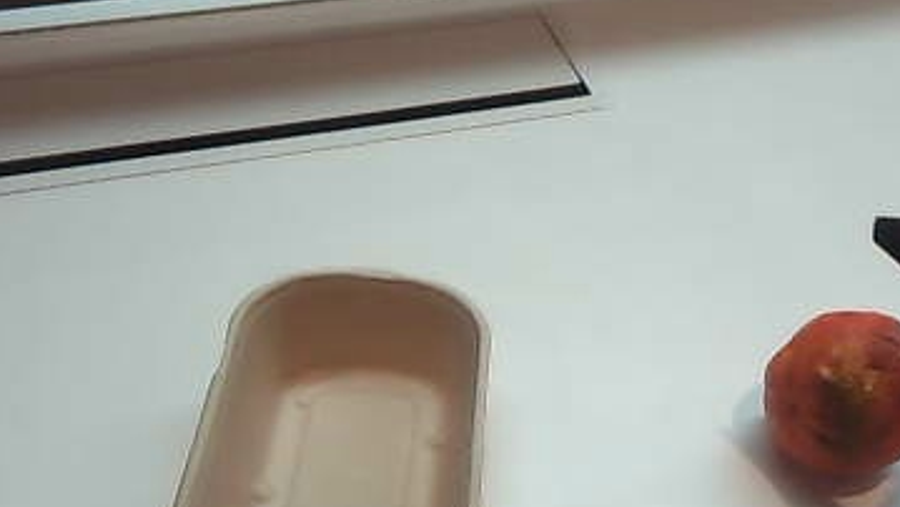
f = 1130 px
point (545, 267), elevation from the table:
0 millimeters
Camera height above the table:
405 millimeters
